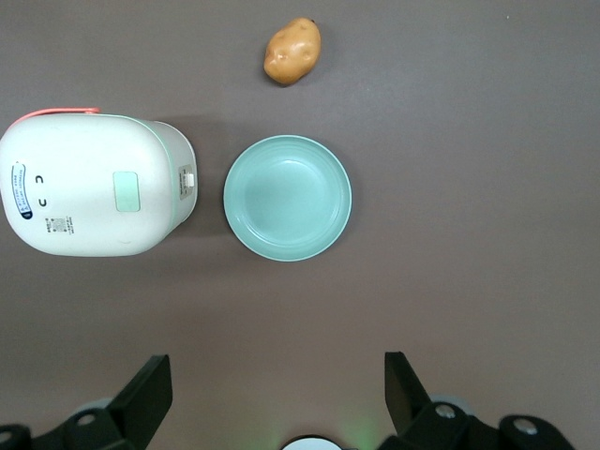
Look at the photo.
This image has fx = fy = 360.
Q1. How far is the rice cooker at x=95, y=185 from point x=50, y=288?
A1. 13.5 inches

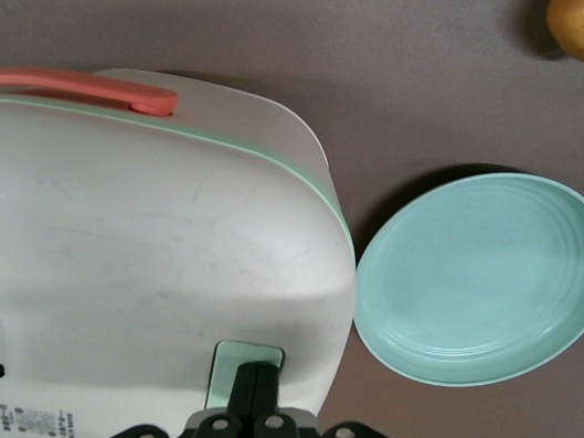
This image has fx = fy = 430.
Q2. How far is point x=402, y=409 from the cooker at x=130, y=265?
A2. 14.4 inches

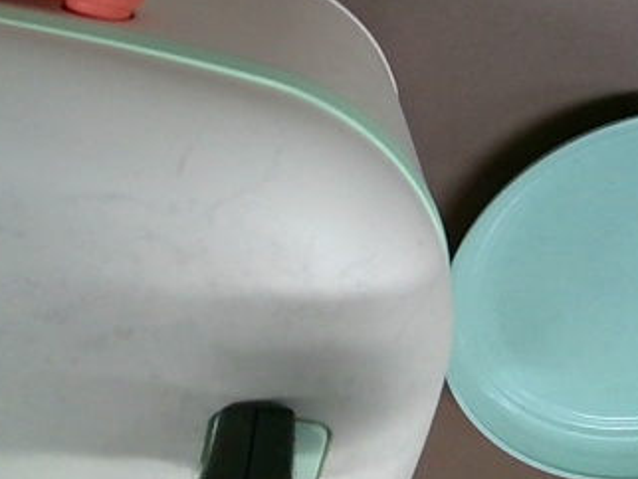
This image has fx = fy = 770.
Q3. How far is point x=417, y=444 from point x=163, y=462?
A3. 2.3 inches

